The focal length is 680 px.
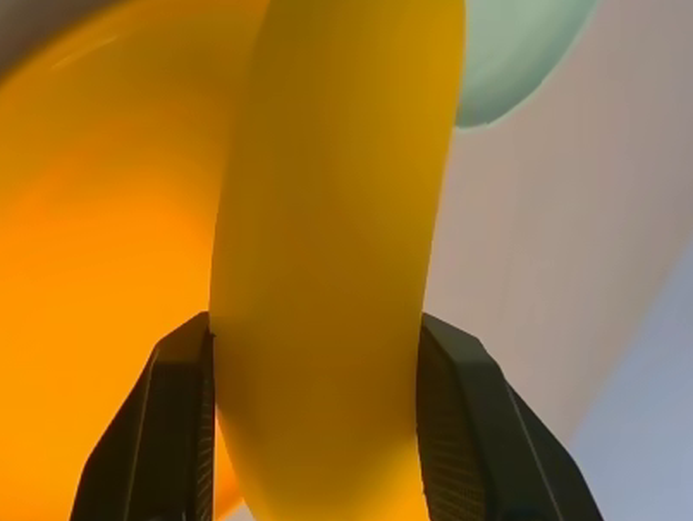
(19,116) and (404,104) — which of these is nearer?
(404,104)

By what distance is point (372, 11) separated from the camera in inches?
4.03

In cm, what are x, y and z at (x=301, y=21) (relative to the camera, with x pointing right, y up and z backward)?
(-0.7, 3.6, -10.3)

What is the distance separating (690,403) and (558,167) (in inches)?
16.15

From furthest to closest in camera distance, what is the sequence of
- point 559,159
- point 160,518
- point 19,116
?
point 559,159, point 19,116, point 160,518

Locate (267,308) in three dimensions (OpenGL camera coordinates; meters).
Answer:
(-0.013, -0.008, -0.108)

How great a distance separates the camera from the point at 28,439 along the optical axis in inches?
7.44

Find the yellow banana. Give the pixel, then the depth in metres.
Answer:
(343, 193), 0.103 metres

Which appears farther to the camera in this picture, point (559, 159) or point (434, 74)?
point (559, 159)

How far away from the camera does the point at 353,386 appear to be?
11.1 centimetres

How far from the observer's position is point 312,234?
104 mm

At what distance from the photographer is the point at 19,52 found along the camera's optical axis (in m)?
0.16

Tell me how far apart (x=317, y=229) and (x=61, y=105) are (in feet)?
0.31

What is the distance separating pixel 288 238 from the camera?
0.343 feet

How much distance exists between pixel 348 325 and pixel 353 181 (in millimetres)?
23

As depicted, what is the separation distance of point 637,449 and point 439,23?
0.73m

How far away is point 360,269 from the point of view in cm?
10.6

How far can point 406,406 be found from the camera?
0.12m
